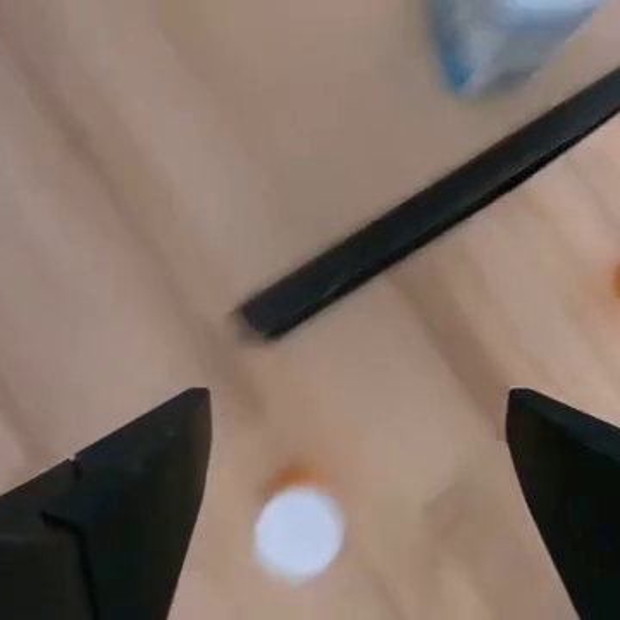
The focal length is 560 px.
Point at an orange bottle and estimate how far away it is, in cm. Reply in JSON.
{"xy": [297, 533], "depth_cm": 28.6}
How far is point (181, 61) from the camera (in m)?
0.365
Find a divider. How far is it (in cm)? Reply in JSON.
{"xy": [455, 198], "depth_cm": 18.4}
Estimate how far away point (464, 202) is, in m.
0.185
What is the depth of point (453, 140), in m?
0.371
